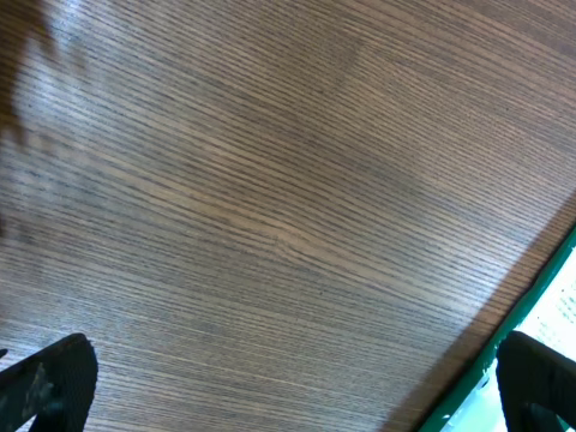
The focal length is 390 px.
camera-to-spot at (6,102) distance (cm)	15.0
the spot at (547,77) / the spot at (301,55) distance (cm)	12.2
shallower of the spot at (427,391) and the spot at (301,55)	spot at (301,55)
range to the spot at (457,61) (cm)	17.6
distant one of the spot at (547,77), the spot at (39,103)	spot at (547,77)
camera range to the spot at (108,377) (cm)	17.1
